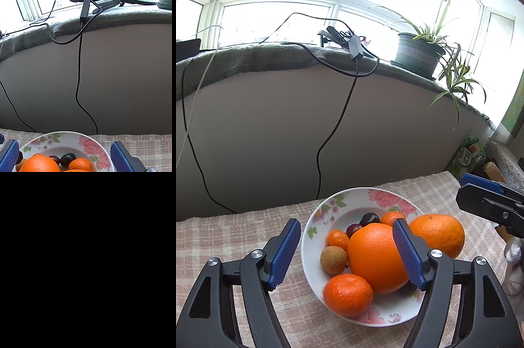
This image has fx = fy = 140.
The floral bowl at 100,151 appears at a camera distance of 20.1 cm.
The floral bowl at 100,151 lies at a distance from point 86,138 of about 3.3 cm.
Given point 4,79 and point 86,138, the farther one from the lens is point 4,79.
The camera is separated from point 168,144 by 21.2 cm.
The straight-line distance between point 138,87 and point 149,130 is 16.3 cm.
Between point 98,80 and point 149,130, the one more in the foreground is point 98,80.
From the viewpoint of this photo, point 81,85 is 35.9 cm away.
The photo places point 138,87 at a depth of 33.4 cm.
